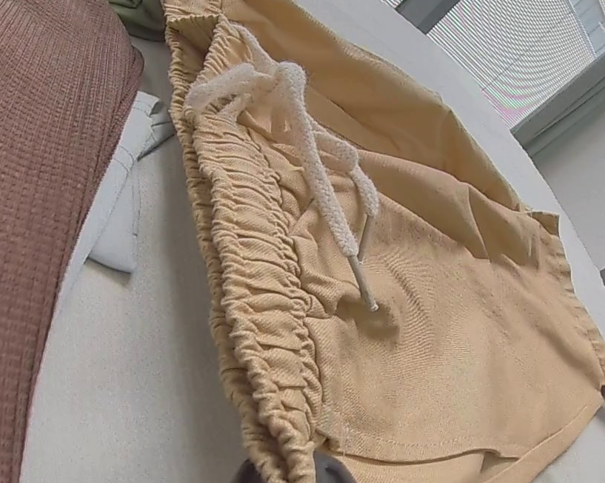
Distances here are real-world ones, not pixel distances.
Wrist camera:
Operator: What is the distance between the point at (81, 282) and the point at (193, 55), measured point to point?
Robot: 10.1 centimetres.
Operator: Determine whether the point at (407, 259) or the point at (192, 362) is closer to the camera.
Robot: The point at (192, 362).
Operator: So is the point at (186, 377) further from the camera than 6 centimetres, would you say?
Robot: Yep.
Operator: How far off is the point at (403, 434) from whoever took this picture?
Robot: 13.1 centimetres.
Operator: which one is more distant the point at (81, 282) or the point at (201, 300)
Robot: The point at (201, 300).
